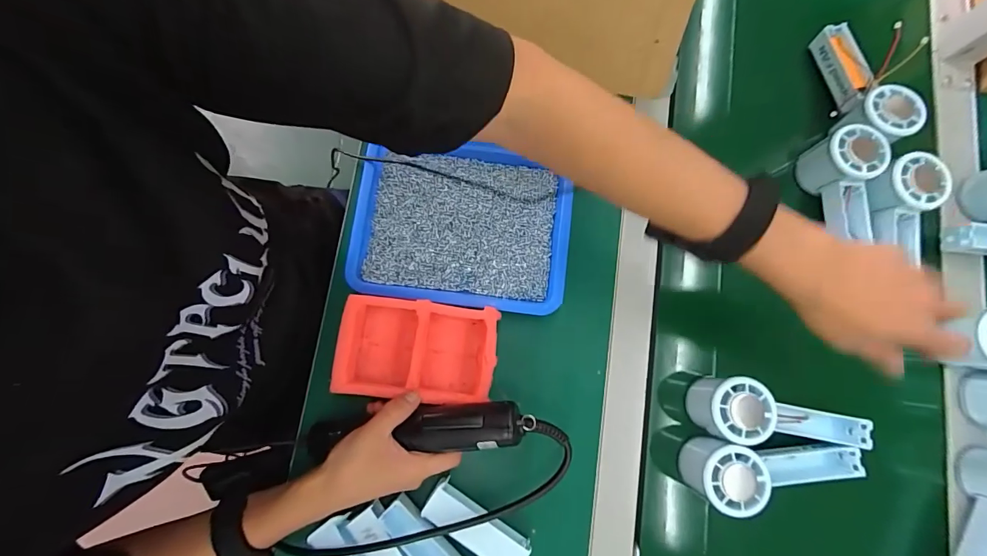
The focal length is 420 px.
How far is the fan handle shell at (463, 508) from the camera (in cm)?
38.6
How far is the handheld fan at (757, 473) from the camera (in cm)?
39.1
